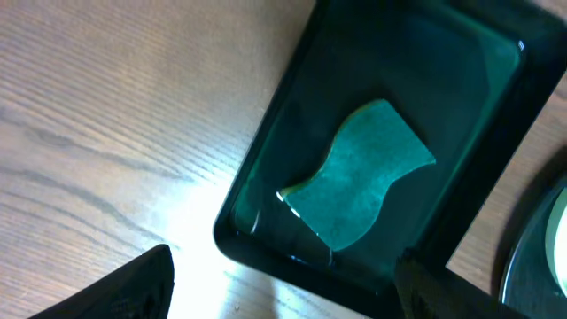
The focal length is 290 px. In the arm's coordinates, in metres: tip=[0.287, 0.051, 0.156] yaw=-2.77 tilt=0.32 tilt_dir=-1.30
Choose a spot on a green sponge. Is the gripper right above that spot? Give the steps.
Green sponge: at (378, 151)
Spot straight below the gripper: (278, 172)
Gap right in the image ≈ 0.081 m
Gap up in the image ≈ 0.021 m
Image right, in the arm's axes = (cos(yaw), sin(yaw)) = (cos(-2.77), sin(-2.77)) = (-0.932, -0.363)
Image up, in the arm's axes = (-sin(yaw), cos(yaw)) = (0.363, -0.932)
Move = gap right * image right + gap up * image up = 0.081 * (-0.932, -0.363) + 0.021 * (0.363, -0.932) = (-0.068, -0.049) m
Goal = tip + move = (0.287, 0.051) + (-0.068, -0.049) = (0.219, 0.002) m
Distance to move = sqrt((-0.068)^2 + (-0.049)^2) = 0.084 m
Lined up (within 0.02 m)? 0.084 >= 0.02, so no
